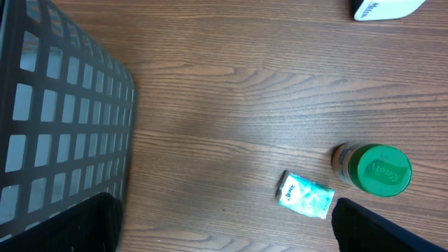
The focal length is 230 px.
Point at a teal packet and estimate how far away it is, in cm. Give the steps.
Location: (304, 196)
Edges: (279, 186), (329, 207)
Span in pixels = √((329 - 279)² + (207 - 186)²) = 54 px
Real span ≈ 7.8 cm
Depth = focal length × real span / span in pixels = 230 × 7.8 / 54 = 33.2 cm
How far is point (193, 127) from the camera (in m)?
0.39
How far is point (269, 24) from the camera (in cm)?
38.4
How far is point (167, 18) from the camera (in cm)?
39.9
